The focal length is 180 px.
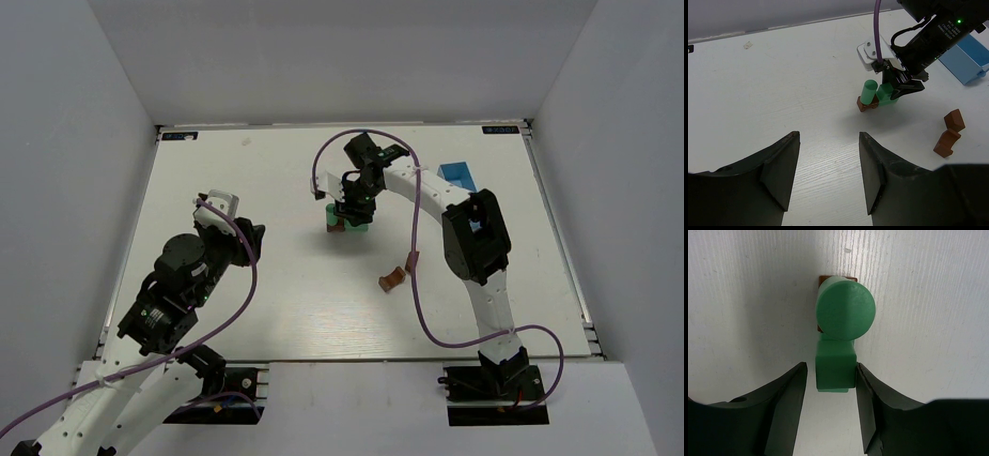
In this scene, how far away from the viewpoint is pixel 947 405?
0.111 feet

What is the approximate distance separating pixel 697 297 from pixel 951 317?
0.801 feet

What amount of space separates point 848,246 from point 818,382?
0.379 feet

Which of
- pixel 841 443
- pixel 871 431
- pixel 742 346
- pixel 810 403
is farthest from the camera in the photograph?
pixel 841 443

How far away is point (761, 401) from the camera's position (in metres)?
0.07

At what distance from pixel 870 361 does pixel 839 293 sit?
0.13 meters

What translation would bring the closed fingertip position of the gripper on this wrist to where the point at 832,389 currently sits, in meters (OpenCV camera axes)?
(0.001, 0.019, 0.001)

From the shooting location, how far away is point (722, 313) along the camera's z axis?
0.17m

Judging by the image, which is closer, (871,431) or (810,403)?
(871,431)

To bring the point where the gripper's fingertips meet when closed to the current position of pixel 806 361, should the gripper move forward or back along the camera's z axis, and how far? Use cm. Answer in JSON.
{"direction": "forward", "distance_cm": 4.5}

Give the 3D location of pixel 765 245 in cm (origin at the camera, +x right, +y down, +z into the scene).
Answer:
(-6.1, -8.3, 15.1)

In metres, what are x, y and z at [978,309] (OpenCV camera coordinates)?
(0.144, -0.037, 0.187)

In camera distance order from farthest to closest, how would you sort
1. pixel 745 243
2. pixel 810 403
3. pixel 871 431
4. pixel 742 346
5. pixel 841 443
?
1. pixel 841 443
2. pixel 810 403
3. pixel 742 346
4. pixel 745 243
5. pixel 871 431

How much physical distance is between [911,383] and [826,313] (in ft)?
0.56

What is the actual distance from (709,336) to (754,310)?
2.10 inches

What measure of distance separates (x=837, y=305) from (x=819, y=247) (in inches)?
3.77

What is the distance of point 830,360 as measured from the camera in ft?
0.43

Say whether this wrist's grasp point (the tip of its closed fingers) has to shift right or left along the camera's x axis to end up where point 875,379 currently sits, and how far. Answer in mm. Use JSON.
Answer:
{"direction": "right", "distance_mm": 27}

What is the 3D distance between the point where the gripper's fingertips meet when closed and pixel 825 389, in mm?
19

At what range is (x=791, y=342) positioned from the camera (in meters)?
0.18

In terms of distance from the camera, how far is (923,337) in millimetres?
195

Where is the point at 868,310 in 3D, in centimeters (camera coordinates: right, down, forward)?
(1.4, -1.7, 8.9)

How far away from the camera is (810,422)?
0.745ft

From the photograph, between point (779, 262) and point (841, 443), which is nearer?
point (779, 262)

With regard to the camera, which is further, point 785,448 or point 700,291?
point 700,291

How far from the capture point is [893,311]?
0.595ft

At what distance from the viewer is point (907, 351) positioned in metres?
0.20
